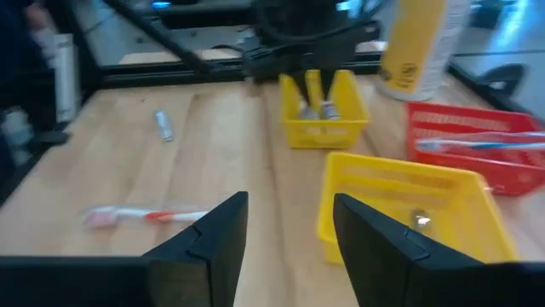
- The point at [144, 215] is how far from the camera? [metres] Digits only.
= 0.312
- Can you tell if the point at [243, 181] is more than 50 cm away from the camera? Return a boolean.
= False
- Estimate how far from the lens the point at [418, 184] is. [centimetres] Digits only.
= 29.7
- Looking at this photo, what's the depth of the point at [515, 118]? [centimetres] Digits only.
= 35.6
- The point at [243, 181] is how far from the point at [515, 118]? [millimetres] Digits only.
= 361
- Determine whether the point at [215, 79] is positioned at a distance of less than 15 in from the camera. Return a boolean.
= False
